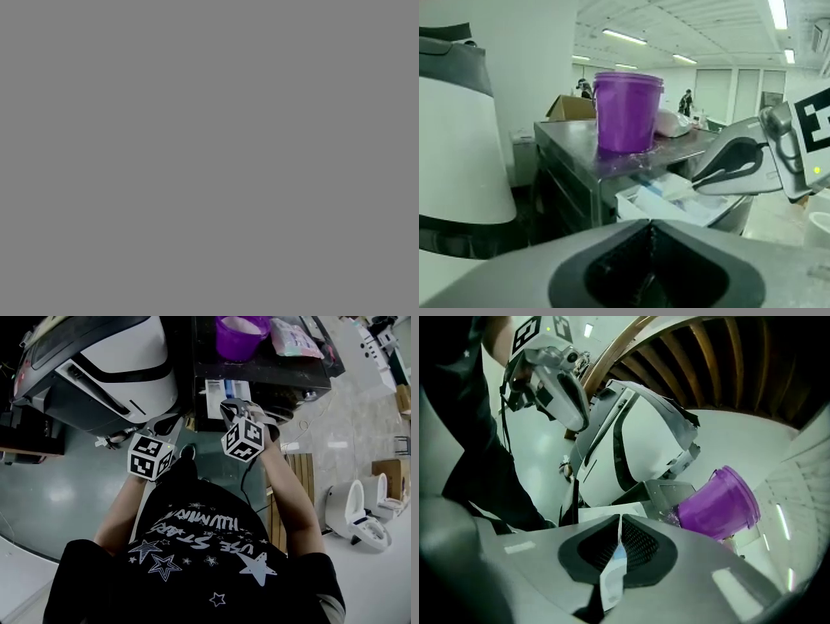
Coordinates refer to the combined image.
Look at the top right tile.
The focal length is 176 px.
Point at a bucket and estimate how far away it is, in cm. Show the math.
Location: (628, 112)
Opposite edges: (596, 114), (657, 114)
Size in the image = 657 − 596 = 61 px
Real size ≈ 13.4 cm
Distance = focal length × real size ÷ size in the image = 176 × 13.4 ÷ 61 = 38.7 cm
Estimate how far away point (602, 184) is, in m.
0.256
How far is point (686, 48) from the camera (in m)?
4.628
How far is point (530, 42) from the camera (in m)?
1.219
